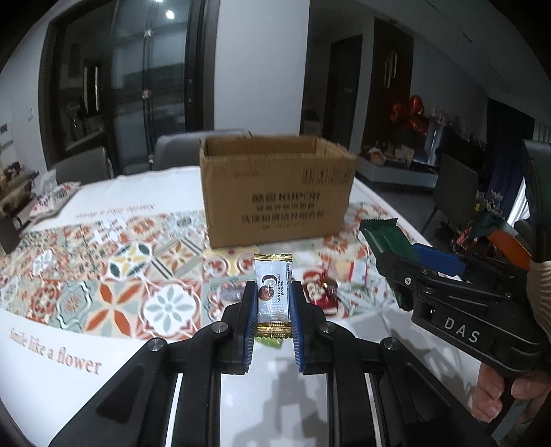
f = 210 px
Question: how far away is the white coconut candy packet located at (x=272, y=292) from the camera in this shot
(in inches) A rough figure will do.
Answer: about 5 inches

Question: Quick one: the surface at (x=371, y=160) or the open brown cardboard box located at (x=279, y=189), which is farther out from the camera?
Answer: the surface at (x=371, y=160)

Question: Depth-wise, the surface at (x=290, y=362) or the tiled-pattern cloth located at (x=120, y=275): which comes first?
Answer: the surface at (x=290, y=362)

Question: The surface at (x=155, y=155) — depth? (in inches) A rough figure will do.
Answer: about 25 inches

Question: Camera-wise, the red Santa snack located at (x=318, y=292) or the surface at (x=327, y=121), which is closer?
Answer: the red Santa snack located at (x=318, y=292)

